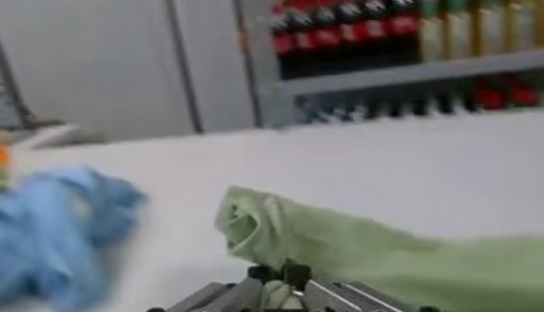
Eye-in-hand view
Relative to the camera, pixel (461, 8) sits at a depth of 112cm.
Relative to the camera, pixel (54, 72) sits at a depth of 242cm.
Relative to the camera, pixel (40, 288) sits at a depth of 32cm.
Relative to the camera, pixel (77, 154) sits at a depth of 70cm.
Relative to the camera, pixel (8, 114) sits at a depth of 254cm.
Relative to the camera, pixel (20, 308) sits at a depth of 31cm.
